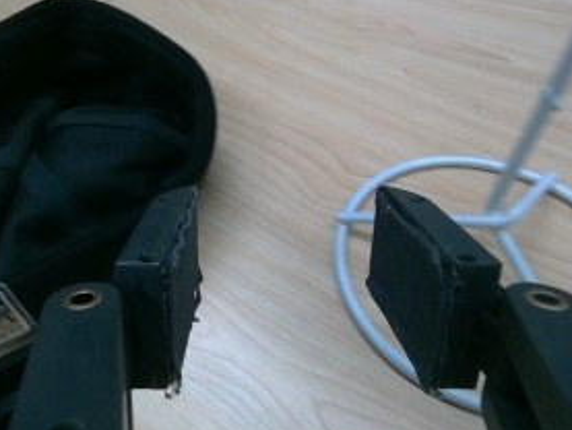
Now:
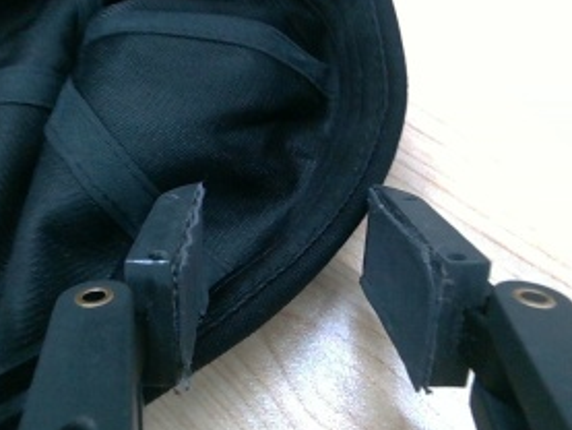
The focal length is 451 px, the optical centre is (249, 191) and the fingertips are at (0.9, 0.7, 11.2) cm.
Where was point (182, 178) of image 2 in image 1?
[100, 202]
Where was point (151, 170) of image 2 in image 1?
[82, 199]
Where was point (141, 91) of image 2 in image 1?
[77, 156]
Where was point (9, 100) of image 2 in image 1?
out of view
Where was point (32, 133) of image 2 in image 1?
[9, 185]
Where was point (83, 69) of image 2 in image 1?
[44, 145]
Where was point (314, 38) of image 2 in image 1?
[184, 127]
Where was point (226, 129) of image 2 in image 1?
[126, 174]
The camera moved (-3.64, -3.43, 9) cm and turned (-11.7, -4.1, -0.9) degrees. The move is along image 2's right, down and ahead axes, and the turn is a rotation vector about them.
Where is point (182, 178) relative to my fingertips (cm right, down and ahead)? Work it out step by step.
Match in image 1: (100, 202)
Lens distortion: small
With the camera's turn undone = (100, 202) rotated by (11.7, 4.1, 0.9) degrees = (134, 108)
Parallax in y = 108 - 178 = -70 px
Pixels from centre = 108 - 191 = -83 px
Depth = (focal length × move down - pixels from centre × move ahead) / parallax = (451 × (-3.43) - (-83) × 9) / (-70) = (-1546.93 - (-747)) / (-70) = -799.93 / (-70) = 11.4 cm
Right of the camera = (x - centre x) × depth / focal length = (182 - 249) × 11.4 / 451 = -1.7 cm
Down from the camera = (y - centre y) × depth / focal length = (178 - 191) × 11.4 / 451 = -0.3 cm
Offset = (right, down, depth) - fingertips = (-1.7, -0.3, 11.4) - (0.9, 0.7, 11.2) = (-2.6, -1.0, 0.2) cm
Between the fingers? maybe
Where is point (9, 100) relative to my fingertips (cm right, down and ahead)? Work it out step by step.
Match in image 1: out of view, so can't triangulate
Depth by eye ≈ 13.6 cm
Right of the camera = (x - centre x) × depth / focal length = (9 - 249) × 13.6 / 451 = -7.2 cm
Down from the camera = (y - centre y) × depth / focal length = (100 - 191) × 13.6 / 451 = -2.7 cm
Offset = (right, down, depth) - fingertips = (-7.2, -2.7, 13.6) - (0.9, 0.7, 11.2) = (-8.1, -3.4, 2.4) cm
Between the fingers? no
